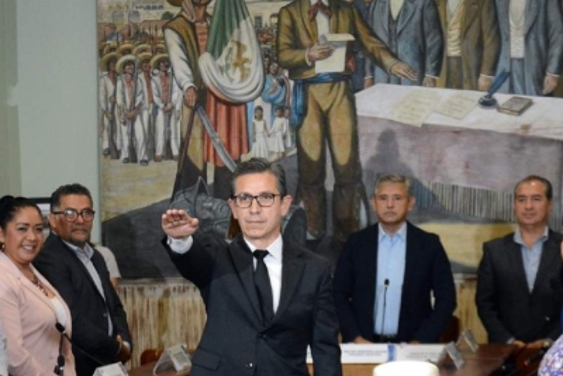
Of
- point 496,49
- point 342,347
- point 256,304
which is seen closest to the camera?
point 256,304

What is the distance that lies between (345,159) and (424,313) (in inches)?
74.3

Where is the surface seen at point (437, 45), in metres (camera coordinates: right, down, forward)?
(1.03, -0.94, 8.52)

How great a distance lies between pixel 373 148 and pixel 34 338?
3.85 metres

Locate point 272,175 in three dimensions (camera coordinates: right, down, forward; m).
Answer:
(-0.03, -0.04, 3.95)

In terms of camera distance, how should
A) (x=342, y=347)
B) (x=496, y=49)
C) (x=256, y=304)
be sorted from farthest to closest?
(x=496, y=49) → (x=342, y=347) → (x=256, y=304)

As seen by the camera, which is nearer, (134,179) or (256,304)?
(256,304)

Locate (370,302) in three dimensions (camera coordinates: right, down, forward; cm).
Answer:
(49, 62, 694)

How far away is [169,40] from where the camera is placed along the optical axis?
8802 millimetres

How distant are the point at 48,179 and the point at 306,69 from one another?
195 cm

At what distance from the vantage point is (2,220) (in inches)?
210

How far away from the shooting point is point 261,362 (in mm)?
4015

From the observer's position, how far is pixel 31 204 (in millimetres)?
5420

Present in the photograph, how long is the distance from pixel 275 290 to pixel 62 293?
5.96ft

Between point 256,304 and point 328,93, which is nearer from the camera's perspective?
point 256,304

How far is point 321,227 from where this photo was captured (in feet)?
28.0

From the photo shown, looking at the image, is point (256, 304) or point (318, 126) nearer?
point (256, 304)

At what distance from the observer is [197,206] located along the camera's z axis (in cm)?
872

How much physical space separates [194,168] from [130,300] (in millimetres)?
1012

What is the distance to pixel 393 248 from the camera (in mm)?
7022

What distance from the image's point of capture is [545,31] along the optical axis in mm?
8423

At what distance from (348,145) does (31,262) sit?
3.34m

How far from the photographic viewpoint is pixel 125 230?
28.8ft
